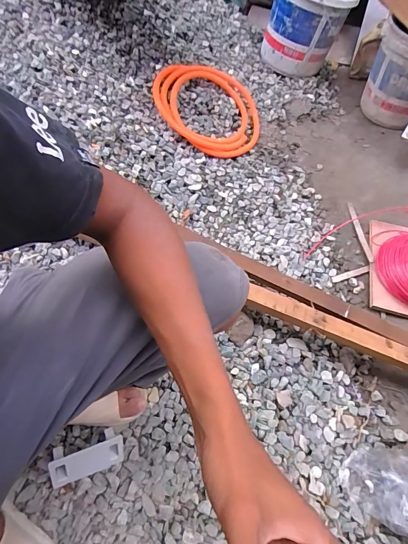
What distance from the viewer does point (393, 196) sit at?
4.171 feet

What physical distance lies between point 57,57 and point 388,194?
47.30 inches

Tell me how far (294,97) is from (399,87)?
359mm

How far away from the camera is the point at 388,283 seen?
940 millimetres

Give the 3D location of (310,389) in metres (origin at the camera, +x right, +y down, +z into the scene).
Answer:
(0.245, 0.268, 0.807)

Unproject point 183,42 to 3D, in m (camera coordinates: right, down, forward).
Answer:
(-0.079, -0.880, 1.336)

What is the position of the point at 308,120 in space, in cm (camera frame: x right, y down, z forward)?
(40.2, -58.4, 134.6)

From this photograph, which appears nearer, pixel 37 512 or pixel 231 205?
pixel 37 512

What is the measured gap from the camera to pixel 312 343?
875mm

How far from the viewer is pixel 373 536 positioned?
68.7 centimetres

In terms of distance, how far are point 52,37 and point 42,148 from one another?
1100mm

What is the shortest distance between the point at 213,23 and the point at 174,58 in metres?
0.302

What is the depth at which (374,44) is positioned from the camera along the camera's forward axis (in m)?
1.282

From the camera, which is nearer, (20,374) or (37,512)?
(20,374)

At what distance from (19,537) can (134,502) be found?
18.1 centimetres

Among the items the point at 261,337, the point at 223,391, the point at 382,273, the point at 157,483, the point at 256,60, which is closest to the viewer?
the point at 223,391

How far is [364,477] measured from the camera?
74.2 cm

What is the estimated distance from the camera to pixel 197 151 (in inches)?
45.71

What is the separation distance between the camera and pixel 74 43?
110.8 centimetres

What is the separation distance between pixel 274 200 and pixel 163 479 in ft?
2.743

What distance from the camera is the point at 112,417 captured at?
2.048 feet

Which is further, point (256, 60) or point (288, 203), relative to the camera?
point (256, 60)

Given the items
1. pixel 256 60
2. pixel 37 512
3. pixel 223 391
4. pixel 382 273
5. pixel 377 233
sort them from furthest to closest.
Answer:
pixel 256 60 → pixel 377 233 → pixel 382 273 → pixel 37 512 → pixel 223 391
